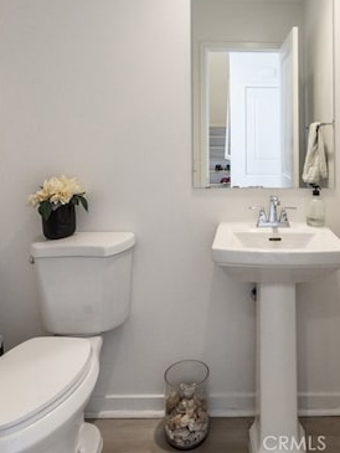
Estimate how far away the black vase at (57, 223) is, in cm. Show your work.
Opposite edges: (59, 206), (59, 239)
Real size ≈ 13.7 cm
Size in the image = 239 - 206 = 33 px
Focal length ≈ 370 px
Depth = focal length * real size / size in the image = 370 * 13.7 / 33 = 153.6 cm
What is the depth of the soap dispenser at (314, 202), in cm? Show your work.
Opposite edges: (315, 184), (315, 226)
Real size ≈ 17.9 cm
Size in the image = 226 - 184 = 42 px
Depth = focal length * real size / size in the image = 370 * 17.9 / 42 = 157.7 cm
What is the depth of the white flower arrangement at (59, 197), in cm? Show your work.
Opposite edges: (28, 200), (86, 190)
Real size ≈ 23.4 cm
Size in the image = sqrt((86 - 28)^2 + (200 - 190)^2) = 59 px
Depth = focal length * real size / size in the image = 370 * 23.4 / 59 = 146.7 cm
